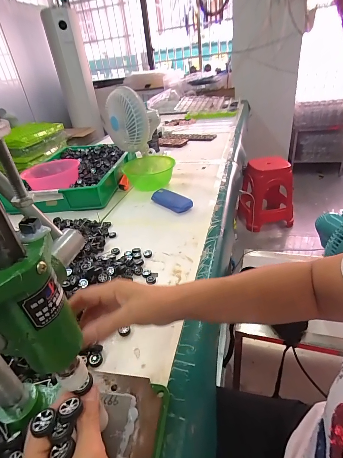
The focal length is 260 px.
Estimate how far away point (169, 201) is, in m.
0.78
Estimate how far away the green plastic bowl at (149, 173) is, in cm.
95.2
